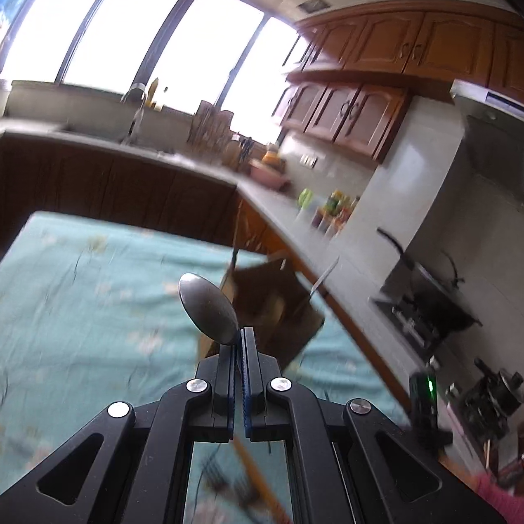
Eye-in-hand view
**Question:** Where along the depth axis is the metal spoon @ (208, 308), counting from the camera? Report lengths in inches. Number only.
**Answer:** 4.4

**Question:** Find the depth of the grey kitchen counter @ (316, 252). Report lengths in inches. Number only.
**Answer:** 37.3

